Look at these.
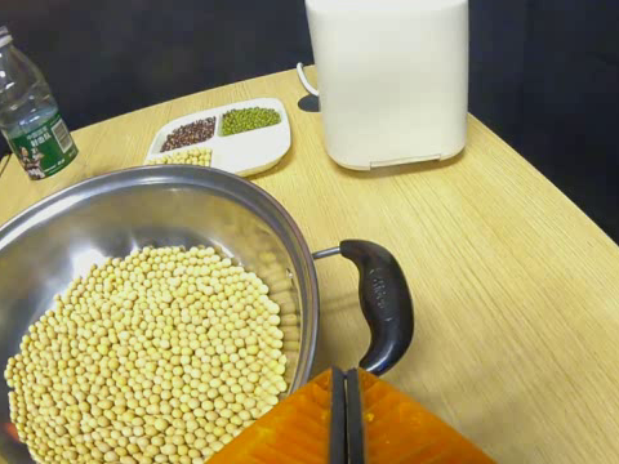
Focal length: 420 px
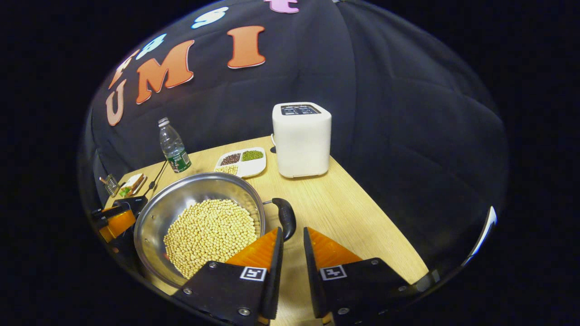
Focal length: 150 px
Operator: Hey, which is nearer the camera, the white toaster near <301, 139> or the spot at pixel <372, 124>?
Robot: The white toaster near <301, 139>
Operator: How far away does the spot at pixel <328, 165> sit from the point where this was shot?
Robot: Around 297 mm
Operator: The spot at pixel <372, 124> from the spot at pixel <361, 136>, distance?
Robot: Around 99 mm
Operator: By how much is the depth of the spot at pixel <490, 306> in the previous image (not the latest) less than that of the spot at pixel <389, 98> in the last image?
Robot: 210 mm
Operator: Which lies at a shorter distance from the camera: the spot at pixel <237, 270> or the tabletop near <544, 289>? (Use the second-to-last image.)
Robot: The tabletop near <544, 289>
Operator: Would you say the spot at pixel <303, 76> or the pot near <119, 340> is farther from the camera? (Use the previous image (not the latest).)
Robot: The spot at pixel <303, 76>
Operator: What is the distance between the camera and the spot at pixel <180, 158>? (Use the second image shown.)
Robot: Around 278 mm
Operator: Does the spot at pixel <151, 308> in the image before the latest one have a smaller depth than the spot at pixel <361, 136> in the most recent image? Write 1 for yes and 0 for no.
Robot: 1
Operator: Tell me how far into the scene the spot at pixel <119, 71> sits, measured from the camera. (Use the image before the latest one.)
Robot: Around 535 mm
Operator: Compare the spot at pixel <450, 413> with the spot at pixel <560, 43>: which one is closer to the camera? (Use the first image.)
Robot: The spot at pixel <450, 413>
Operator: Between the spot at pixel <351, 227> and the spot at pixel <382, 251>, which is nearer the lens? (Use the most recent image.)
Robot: The spot at pixel <382, 251>
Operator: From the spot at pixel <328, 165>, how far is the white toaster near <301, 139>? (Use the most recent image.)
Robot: Around 91 mm
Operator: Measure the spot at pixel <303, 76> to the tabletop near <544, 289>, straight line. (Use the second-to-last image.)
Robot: Around 416 mm
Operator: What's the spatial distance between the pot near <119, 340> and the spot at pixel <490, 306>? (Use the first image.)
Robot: Around 213 mm
